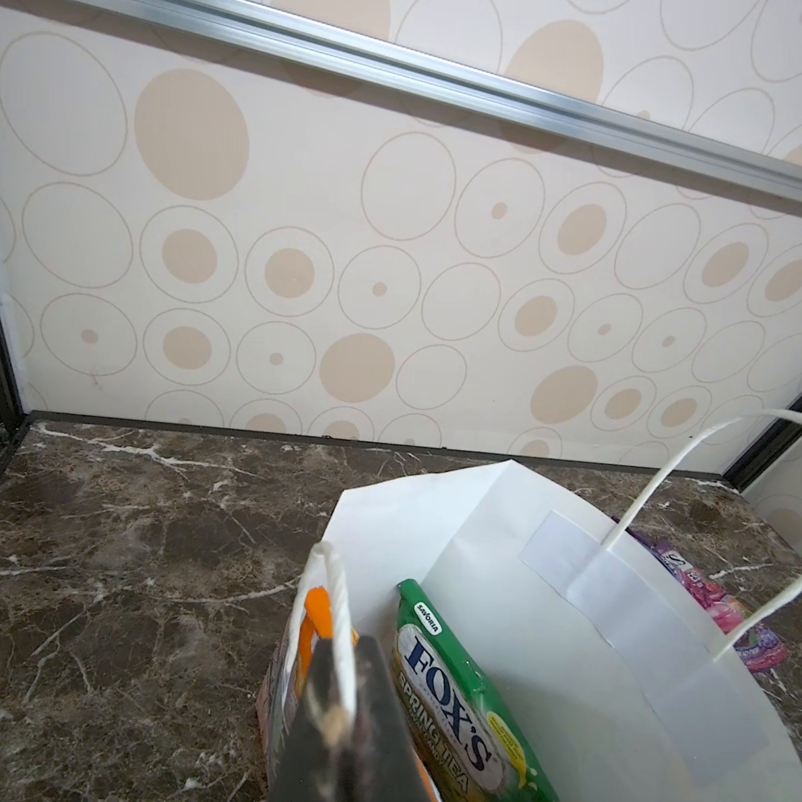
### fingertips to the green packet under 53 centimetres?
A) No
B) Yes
B

